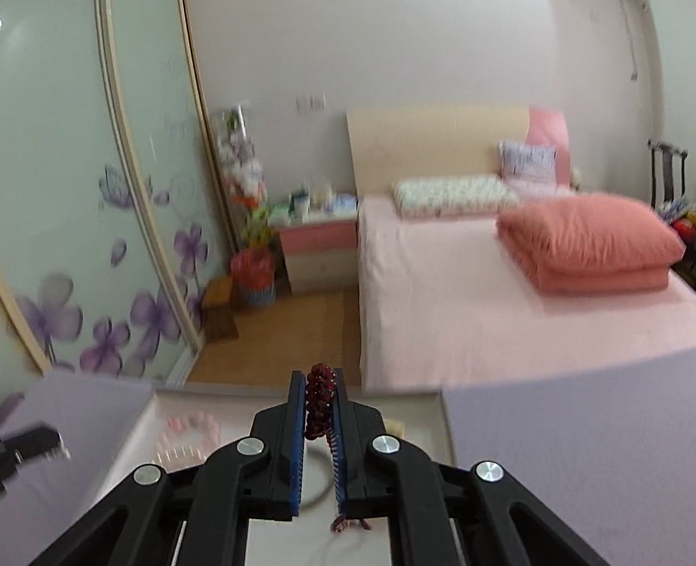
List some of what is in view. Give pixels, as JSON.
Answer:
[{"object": "dark red bead string", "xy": [319, 405]}]

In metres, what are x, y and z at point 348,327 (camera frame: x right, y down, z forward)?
(0.002, 0.224, 1.695)

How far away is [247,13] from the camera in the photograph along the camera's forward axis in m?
1.548

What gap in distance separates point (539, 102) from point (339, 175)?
1.496 meters

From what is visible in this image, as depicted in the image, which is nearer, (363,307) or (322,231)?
(363,307)

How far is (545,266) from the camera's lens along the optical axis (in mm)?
995

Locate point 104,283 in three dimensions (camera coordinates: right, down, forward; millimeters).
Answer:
(-907, -8, 1014)

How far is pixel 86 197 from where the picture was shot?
0.927 metres

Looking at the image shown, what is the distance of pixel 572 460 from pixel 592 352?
68.8 centimetres

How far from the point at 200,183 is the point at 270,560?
6.563 feet

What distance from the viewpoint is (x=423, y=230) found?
153.1 centimetres

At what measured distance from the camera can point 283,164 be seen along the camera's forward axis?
2023 mm

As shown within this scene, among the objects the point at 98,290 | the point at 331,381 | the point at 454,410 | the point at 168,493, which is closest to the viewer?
the point at 168,493

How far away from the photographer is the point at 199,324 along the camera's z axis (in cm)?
167.9

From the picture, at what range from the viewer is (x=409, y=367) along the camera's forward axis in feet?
2.631

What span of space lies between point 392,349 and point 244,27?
207.8 cm

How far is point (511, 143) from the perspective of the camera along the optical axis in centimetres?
178.8

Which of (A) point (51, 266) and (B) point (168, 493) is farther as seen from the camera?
(A) point (51, 266)
